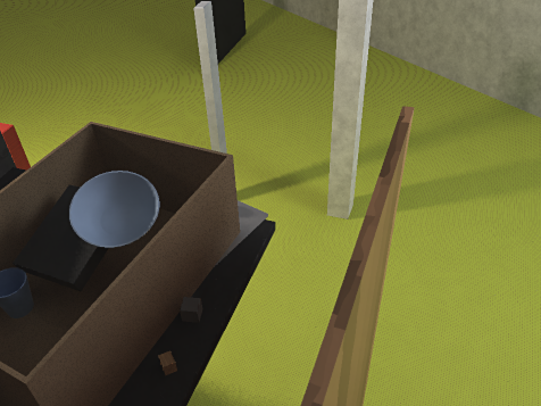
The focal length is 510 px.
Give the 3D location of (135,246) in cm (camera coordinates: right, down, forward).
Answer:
(-31.9, 10.2, 118.0)

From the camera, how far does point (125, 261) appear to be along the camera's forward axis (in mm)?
1143

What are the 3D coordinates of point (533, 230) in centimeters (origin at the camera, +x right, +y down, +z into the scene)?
(115.7, 12.5, 247.5)

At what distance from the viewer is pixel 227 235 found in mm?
1153

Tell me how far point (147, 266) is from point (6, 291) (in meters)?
0.395

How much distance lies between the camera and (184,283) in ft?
3.347

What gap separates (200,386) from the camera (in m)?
1.871

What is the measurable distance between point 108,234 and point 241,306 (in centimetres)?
124.4

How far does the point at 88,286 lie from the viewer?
3.561 feet

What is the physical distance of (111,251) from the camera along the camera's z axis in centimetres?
116.7

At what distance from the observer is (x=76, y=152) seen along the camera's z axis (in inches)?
46.52

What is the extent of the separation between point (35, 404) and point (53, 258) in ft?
1.149

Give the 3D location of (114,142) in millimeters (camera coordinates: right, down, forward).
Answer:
(-379, -148, 1208)

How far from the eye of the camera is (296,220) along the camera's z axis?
2.574 meters

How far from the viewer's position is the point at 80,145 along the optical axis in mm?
1186
